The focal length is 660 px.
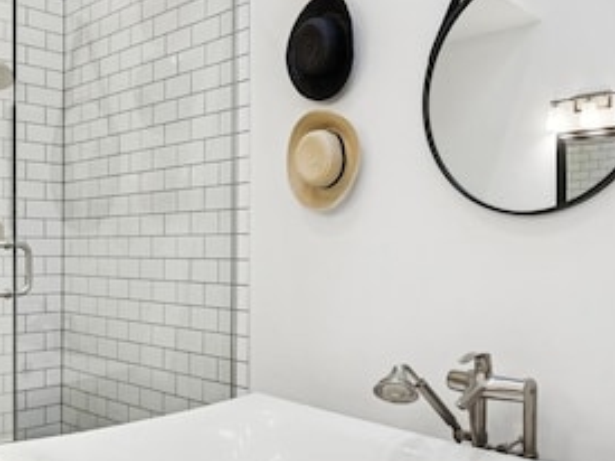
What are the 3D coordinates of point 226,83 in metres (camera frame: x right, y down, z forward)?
(-0.29, -0.54, 2.54)

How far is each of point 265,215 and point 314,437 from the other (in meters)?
0.91

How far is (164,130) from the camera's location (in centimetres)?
247

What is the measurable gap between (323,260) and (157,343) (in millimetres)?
740

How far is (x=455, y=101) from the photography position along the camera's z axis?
69.9 inches

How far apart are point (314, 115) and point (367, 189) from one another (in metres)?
0.33

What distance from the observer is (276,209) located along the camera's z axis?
2365mm

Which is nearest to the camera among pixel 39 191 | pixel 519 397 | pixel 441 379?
pixel 519 397

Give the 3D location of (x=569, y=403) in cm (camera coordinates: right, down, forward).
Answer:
(64, 42, 153)

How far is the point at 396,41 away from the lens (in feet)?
6.43

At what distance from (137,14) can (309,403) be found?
1467 mm

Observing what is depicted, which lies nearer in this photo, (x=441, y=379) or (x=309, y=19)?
(x=441, y=379)

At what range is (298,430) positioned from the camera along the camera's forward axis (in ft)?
5.88

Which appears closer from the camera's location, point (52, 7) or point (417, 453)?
point (417, 453)

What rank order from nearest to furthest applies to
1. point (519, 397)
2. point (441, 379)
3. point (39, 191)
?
point (519, 397) → point (441, 379) → point (39, 191)

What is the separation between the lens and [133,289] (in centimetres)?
245

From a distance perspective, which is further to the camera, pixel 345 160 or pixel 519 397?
pixel 345 160

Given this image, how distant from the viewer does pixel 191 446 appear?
5.83ft

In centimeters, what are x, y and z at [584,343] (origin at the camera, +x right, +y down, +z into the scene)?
(66, 27, 151)

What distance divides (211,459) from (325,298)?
2.06 ft

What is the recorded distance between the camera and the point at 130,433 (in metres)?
1.73

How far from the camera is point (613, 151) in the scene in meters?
1.46

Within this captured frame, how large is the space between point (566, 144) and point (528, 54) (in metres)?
0.26
